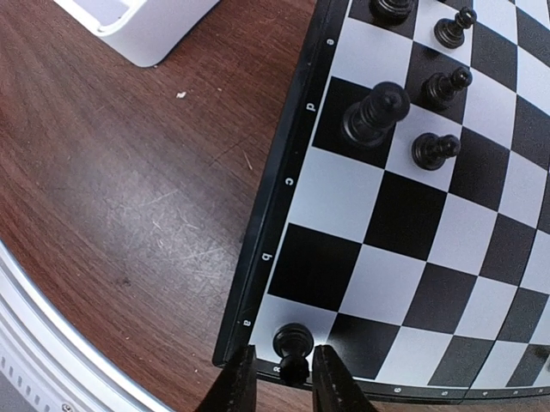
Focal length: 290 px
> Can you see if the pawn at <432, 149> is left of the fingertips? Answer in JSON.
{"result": false}
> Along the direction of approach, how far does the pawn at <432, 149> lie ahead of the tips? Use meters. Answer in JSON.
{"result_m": 0.038}
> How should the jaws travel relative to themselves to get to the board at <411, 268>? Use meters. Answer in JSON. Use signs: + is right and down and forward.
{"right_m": 0.055, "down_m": -0.016, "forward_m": 0.032}
